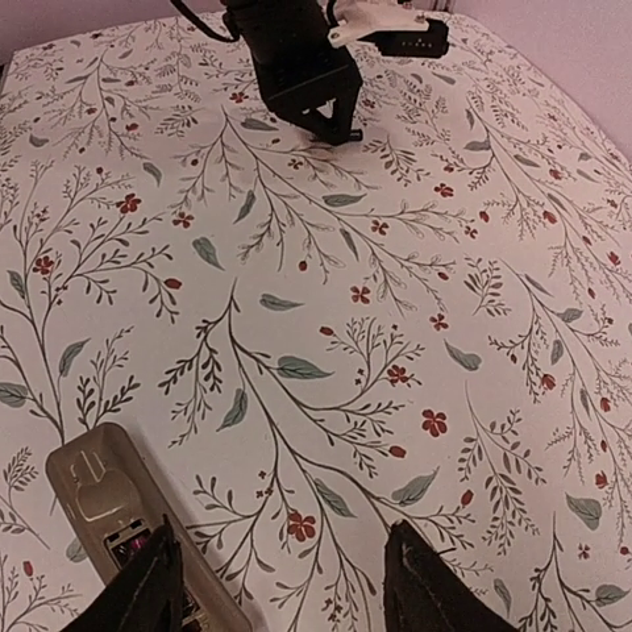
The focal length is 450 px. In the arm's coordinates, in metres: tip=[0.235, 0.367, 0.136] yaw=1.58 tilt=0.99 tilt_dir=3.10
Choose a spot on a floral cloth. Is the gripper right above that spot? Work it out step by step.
Floral cloth: pixel (427, 323)
Going straight down, the gripper lands at: (264, 552)
Offset right in the image ≈ 0.105 m
Offset up in the image ≈ 0.133 m
Image right, in the arm's axes = (cos(yaw), sin(yaw)) = (cos(1.58), sin(1.58)) = (-0.009, 1.000)
Image up, in the arm's axes = (-sin(yaw), cos(yaw)) = (-1.000, -0.009)
Move = offset right × image right + offset up × image up = 0.105 × (-0.009, 1.000) + 0.133 × (-1.000, -0.009) = (-0.134, 0.104) m
Goal = tip + move = (0.235, 0.367) + (-0.134, 0.104) = (0.101, 0.471) m
Distance to move = √((-0.134)² + 0.104²) = 0.170 m
Lined up (within 0.02 m)? 0.170 ≥ 0.02, so no
